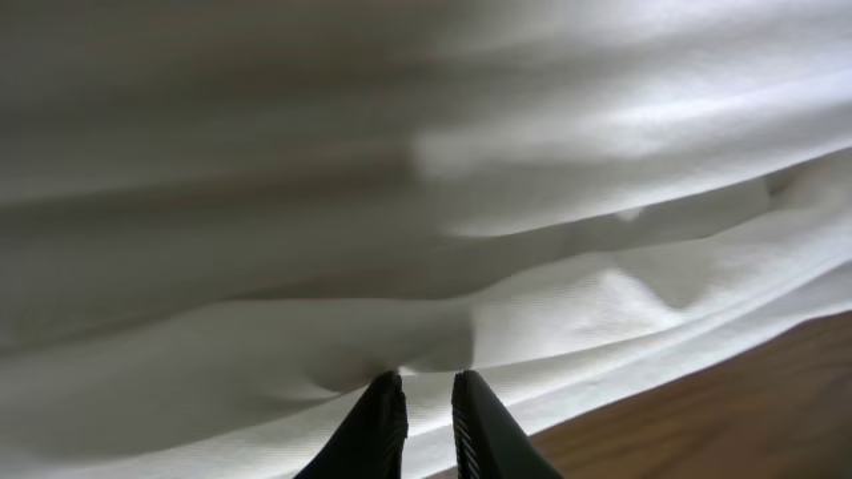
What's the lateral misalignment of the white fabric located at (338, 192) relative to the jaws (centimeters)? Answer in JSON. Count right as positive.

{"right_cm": -1.7}

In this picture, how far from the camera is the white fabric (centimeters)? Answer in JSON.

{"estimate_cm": 8.7}

